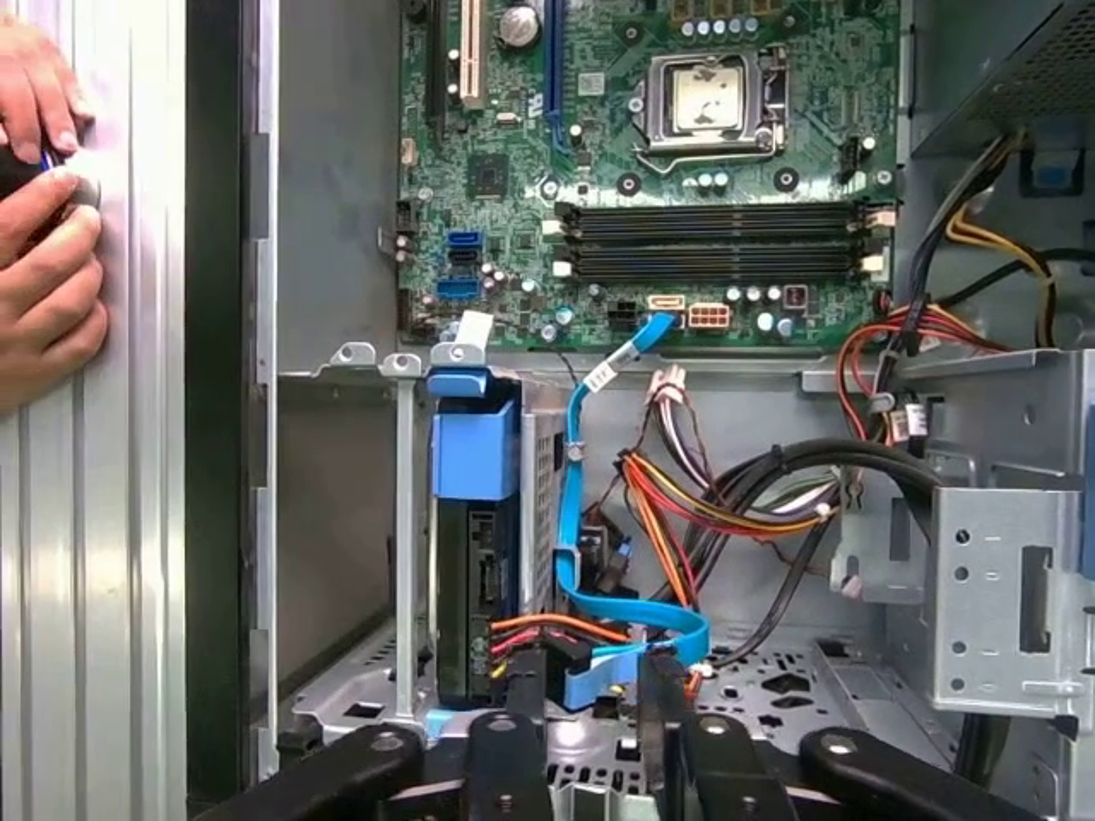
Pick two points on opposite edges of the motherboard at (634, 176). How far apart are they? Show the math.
Real size ≈ 24.5 cm
Opposite edges: (401, 176), (895, 176)
Size in the image = 895 - 401 = 494 px
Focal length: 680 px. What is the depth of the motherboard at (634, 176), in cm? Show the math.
Distance from the camera = focal length · real size / size in the image = 680 · 24.5 / 494 = 33.7 cm
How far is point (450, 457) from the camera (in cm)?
20.9
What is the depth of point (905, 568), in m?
0.279
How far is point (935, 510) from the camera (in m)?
0.185
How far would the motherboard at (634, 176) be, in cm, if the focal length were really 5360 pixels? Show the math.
Distance from the camera = focal length · real size / size in the image = 5360 · 24.5 / 494 = 265.8 cm
